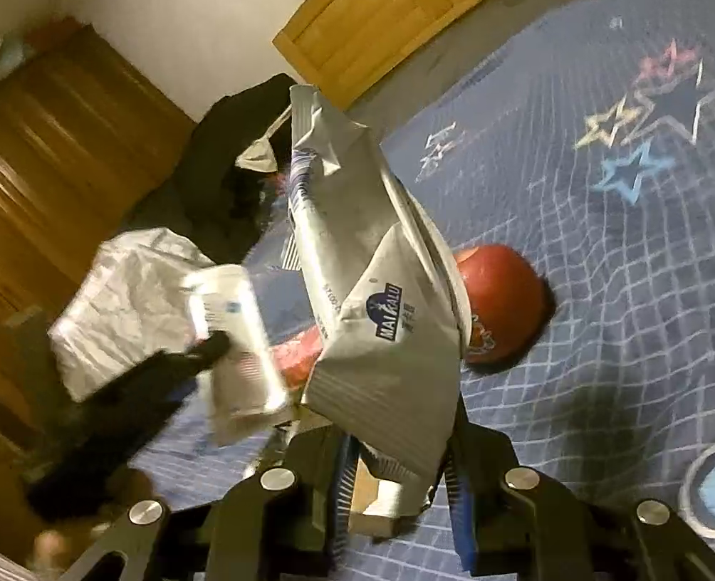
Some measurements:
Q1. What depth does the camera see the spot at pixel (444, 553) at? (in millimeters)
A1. Approximately 193 mm

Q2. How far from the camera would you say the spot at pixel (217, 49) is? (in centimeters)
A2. Approximately 203.6 cm

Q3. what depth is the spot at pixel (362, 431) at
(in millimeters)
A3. Approximately 91 mm

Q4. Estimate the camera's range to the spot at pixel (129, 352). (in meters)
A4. Approximately 1.400 m

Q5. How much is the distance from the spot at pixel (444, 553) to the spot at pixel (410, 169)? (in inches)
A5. Approximately 24.0 in

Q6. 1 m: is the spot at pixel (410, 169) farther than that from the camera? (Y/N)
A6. N

